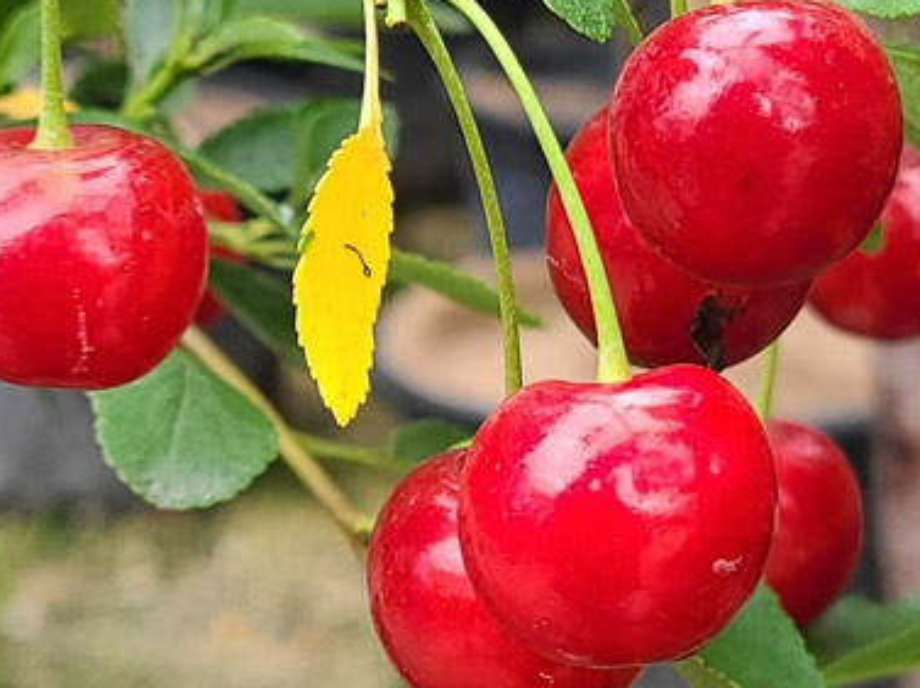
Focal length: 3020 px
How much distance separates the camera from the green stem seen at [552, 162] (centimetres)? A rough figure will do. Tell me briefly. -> Estimated at 19 cm.
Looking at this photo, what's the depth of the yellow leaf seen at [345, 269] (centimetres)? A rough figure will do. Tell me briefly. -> Depth: 19 cm.
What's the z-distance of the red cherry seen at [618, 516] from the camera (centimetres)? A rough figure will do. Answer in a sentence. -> The red cherry seen at [618, 516] sits about 19 cm away.
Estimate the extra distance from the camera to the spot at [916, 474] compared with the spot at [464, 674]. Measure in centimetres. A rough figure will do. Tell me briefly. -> Close to 17 cm.
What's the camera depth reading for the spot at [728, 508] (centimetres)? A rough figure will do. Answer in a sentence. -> The depth is 19 cm.
